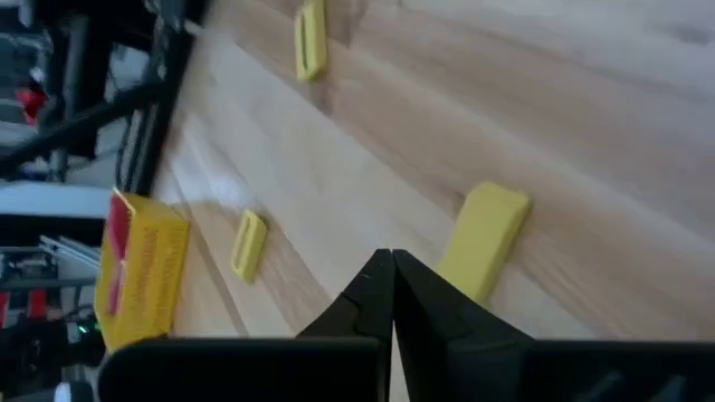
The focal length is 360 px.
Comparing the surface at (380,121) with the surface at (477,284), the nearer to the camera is the surface at (477,284).
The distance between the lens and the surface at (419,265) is 92mm.
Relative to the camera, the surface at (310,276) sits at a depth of 237mm.
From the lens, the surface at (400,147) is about 191mm away.
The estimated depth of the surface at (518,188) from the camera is 145mm.
